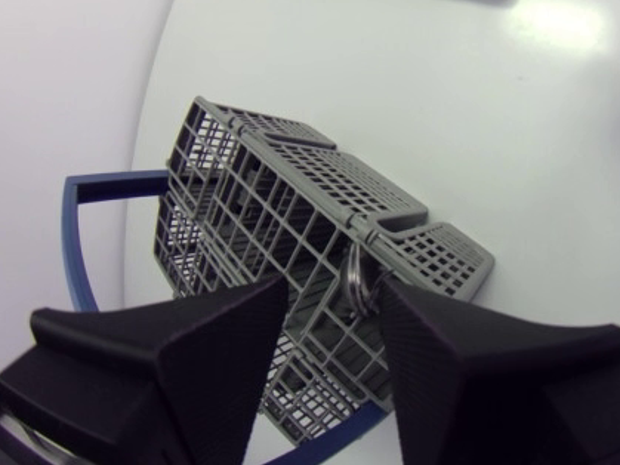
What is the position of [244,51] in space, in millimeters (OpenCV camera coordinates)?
(-84, -214, 356)

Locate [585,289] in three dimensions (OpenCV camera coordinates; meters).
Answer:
(0.182, 0.045, 0.168)

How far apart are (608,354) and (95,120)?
2.290 ft

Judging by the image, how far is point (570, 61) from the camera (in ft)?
0.50

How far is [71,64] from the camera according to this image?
427mm

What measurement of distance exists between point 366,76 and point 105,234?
63.7 cm

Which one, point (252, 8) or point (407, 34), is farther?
point (252, 8)

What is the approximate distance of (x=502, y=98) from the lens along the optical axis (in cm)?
19.1

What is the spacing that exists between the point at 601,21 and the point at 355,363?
0.894 ft

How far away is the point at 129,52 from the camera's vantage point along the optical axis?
49.9 centimetres

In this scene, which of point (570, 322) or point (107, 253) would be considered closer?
point (570, 322)

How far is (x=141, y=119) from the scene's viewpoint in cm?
56.8

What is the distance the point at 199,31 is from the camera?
0.42 metres

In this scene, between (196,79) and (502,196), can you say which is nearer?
(502,196)

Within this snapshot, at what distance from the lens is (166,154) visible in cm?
49.5

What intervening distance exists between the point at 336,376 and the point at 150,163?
0.52 m

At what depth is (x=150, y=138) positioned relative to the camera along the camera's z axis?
537 millimetres
